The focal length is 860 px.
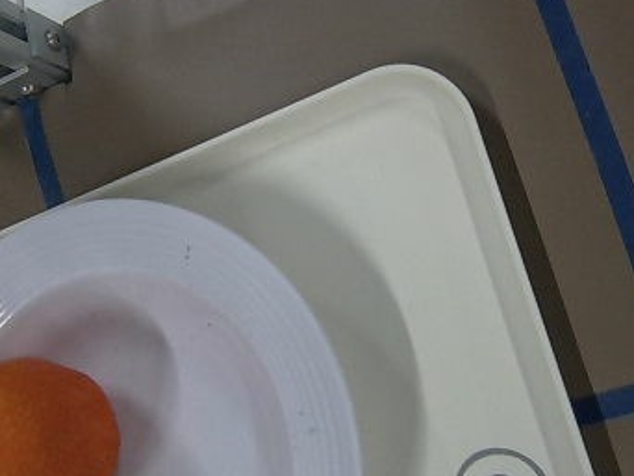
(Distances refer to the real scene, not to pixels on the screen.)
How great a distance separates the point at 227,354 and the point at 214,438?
0.125ft

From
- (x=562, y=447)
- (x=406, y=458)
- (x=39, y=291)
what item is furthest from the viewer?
(x=39, y=291)

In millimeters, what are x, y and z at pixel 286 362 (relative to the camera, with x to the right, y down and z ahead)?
(-12, 47, 325)

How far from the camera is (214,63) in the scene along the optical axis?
0.385 metres

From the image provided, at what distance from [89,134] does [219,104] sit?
0.227 feet

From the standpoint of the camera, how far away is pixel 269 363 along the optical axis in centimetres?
33.1

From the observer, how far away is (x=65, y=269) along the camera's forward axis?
1.217 ft

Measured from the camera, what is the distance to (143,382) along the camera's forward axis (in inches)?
14.78

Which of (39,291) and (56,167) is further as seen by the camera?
(56,167)

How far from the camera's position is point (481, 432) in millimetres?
321

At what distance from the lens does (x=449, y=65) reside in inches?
13.48

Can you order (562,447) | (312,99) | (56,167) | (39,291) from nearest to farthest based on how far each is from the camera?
(562,447), (312,99), (39,291), (56,167)

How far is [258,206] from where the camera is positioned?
367mm

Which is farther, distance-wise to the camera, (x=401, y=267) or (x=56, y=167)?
(x=56, y=167)

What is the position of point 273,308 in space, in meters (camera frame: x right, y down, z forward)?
(-0.017, 0.027, 0.327)

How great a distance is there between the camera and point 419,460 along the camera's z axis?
0.329m

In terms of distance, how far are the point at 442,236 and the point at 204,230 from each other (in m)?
0.095

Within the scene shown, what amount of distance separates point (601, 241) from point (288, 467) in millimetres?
147

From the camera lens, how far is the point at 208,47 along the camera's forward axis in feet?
1.269

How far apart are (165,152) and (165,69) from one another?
3.9 cm

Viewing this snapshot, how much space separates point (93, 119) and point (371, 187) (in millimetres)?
144

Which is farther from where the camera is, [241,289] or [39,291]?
[39,291]

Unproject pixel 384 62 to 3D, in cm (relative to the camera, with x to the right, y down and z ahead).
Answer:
(2.8, -7.2, 35.3)
